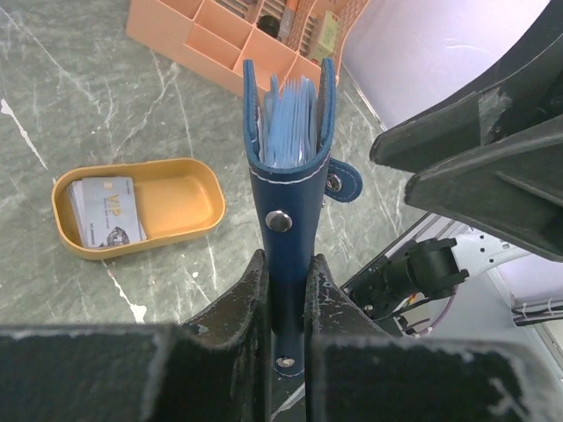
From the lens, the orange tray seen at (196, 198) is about 53.9 cm away.
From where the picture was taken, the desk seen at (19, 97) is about 48.7 cm away.
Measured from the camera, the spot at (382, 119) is 86.4 cm away.
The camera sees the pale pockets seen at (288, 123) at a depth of 10.2 cm.
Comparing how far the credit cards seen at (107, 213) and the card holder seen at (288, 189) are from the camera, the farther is the credit cards.
